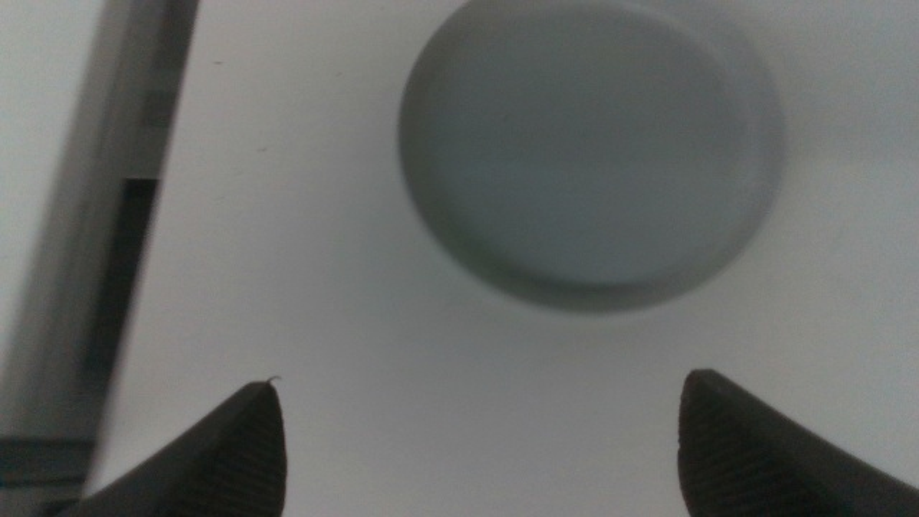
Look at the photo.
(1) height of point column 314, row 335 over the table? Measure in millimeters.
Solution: approx. 0 millimetres
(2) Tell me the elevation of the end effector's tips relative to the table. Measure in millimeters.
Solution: approx. 179 millimetres
